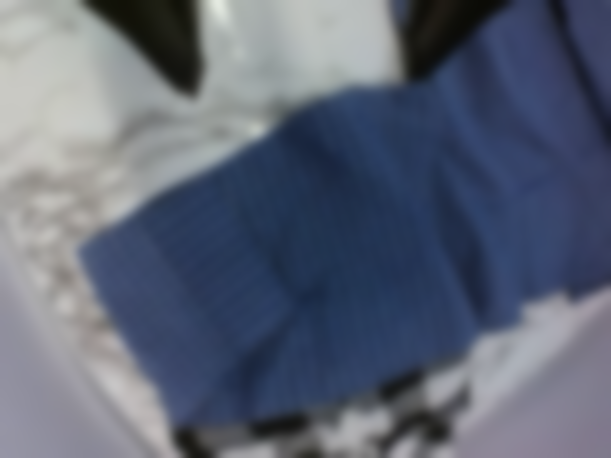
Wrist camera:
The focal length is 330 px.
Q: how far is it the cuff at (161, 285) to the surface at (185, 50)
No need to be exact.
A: Approx. 14 cm.
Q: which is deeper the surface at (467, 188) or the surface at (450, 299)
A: The surface at (467, 188).
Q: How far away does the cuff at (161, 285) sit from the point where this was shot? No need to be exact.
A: Approx. 18 cm.
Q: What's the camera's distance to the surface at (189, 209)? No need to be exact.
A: Approx. 19 cm.
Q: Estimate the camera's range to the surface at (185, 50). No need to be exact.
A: Approx. 8 cm.
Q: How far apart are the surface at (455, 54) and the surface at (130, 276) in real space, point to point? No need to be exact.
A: Approx. 28 cm.
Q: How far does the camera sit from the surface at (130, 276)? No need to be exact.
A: Approx. 18 cm.
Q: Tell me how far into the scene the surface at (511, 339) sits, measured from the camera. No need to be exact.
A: Approx. 31 cm.
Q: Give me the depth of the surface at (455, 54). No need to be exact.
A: Approx. 22 cm.
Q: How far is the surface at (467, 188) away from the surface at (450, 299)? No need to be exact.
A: Approx. 9 cm.
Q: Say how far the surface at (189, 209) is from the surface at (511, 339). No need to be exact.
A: Approx. 35 cm.
